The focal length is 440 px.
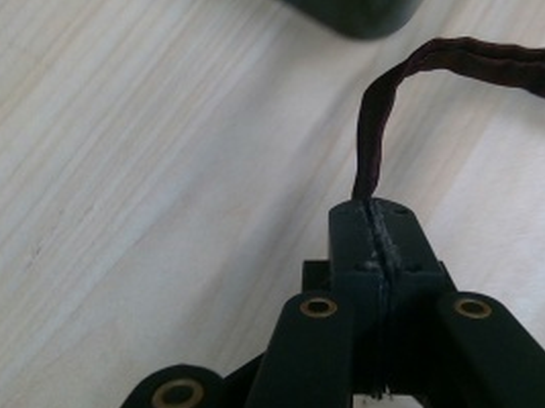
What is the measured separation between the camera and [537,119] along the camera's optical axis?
0.135 meters

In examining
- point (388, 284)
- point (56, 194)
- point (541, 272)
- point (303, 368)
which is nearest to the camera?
point (303, 368)

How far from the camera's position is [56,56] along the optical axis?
15.6 centimetres

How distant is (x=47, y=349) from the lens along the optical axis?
143mm

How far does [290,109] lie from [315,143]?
14 millimetres

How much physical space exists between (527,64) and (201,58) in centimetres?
10.6

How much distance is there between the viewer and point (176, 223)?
0.143 m

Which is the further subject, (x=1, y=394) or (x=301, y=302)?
(x=1, y=394)

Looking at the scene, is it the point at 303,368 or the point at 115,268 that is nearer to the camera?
the point at 303,368

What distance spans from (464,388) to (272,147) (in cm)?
9.8

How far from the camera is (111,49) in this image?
15.4cm

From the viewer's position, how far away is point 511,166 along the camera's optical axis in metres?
0.134

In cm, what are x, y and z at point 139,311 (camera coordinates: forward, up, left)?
(14.1, -3.3, 4.0)

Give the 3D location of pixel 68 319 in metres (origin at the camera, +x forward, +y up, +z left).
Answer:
(0.143, -0.035, 0.061)

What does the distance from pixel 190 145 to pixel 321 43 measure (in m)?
0.054

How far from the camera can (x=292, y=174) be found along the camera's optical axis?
0.141 meters

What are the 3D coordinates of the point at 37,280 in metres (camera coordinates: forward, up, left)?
(0.146, -0.024, 0.072)

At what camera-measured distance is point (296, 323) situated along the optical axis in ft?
0.233

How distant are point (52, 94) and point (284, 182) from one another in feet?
0.268

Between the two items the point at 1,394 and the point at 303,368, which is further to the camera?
the point at 1,394

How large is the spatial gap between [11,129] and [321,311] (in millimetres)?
128

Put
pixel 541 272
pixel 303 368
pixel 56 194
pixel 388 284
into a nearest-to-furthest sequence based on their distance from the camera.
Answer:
1. pixel 303 368
2. pixel 388 284
3. pixel 541 272
4. pixel 56 194

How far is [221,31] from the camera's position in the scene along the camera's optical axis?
151mm
